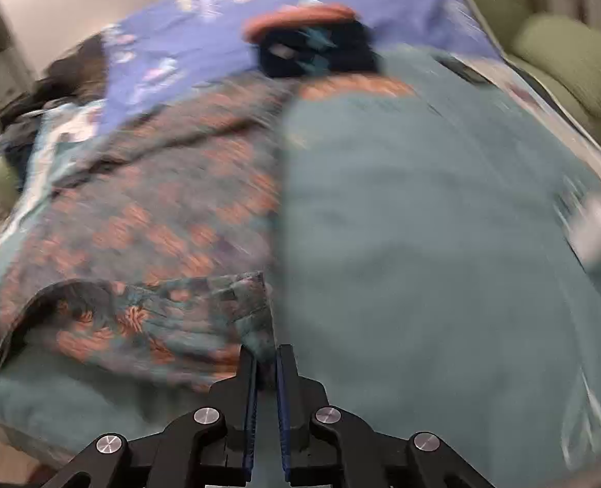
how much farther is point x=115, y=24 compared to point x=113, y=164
~69.0 cm

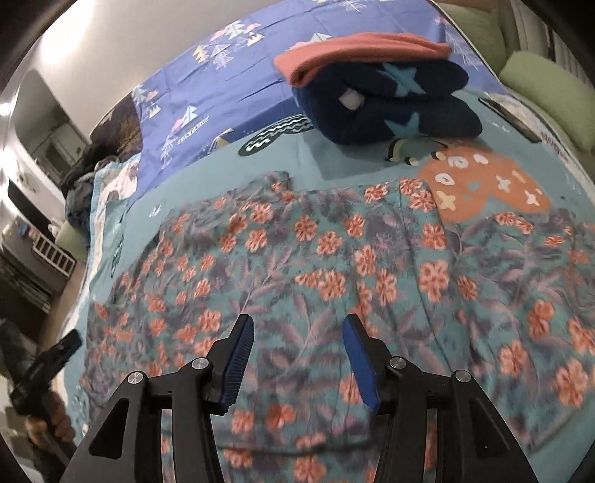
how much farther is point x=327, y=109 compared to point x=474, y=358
~11.1 cm

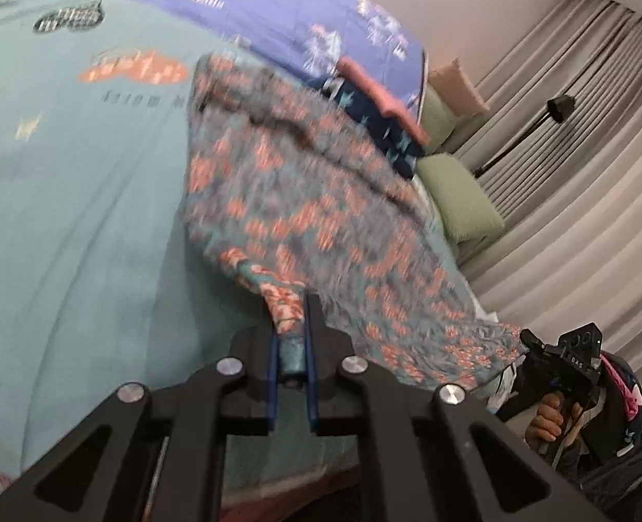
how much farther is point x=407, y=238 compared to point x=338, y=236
~14.8 cm

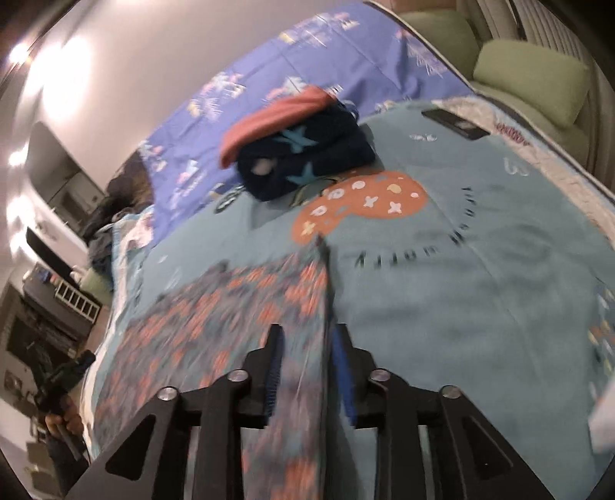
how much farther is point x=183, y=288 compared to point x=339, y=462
~22.4 cm

